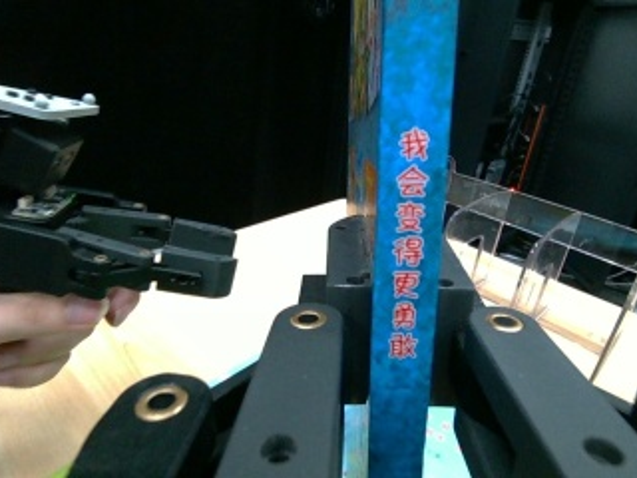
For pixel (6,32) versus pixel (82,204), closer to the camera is pixel (82,204).
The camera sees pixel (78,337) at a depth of 26 cm.
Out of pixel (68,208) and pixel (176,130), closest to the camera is pixel (68,208).
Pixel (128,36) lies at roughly 96 cm from the camera.
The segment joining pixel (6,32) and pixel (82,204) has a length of 79 cm.
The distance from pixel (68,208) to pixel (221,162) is 105 cm.
